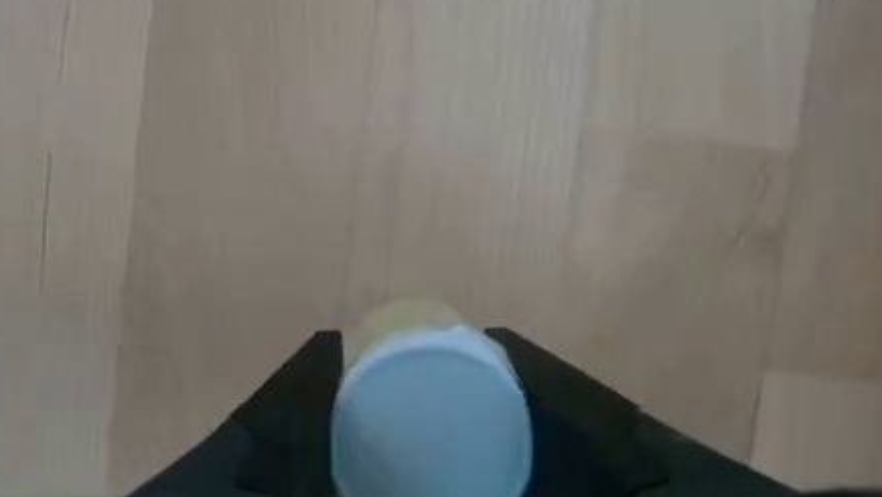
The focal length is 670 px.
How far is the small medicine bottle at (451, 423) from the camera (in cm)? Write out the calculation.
Actual span ≈ 2.4 cm
Edges: (331, 423), (530, 423)
Span in pixels = 530 - 331 = 199 px
Distance = focal length × actual span / span in pixels = 670 × 2.4 / 199 = 8.1 cm
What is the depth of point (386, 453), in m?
0.078
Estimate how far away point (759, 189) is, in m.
0.143
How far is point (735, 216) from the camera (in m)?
0.143
